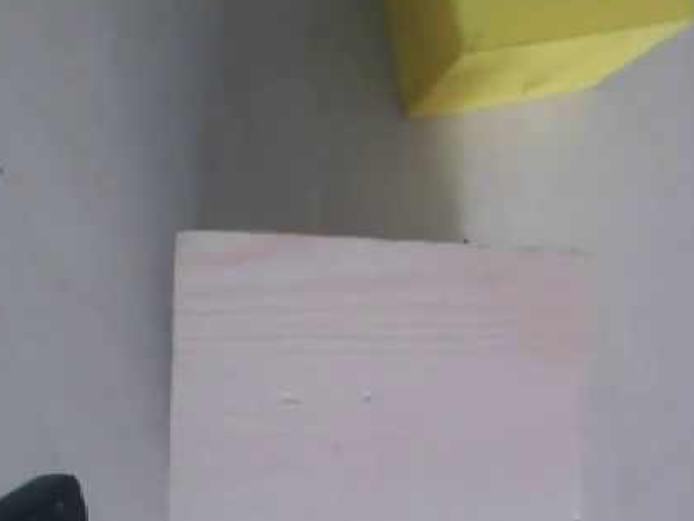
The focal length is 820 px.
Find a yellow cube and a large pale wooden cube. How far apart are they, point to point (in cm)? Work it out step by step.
Yellow cube: at (501, 15), depth ~ 18.6 cm
Large pale wooden cube: at (379, 441), depth ~ 16.2 cm
Offset in the image plane ~ 9.5 cm
Depth offset = 18.6 - 16.2 = 2.4 cm
Distance = sqrt(offset in the image plane**2 + depth offset**2) = sqrt(9.5**2 + 2.4**2) = 9.8 cm
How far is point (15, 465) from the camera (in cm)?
22.1
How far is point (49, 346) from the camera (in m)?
0.22
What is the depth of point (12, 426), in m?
0.22
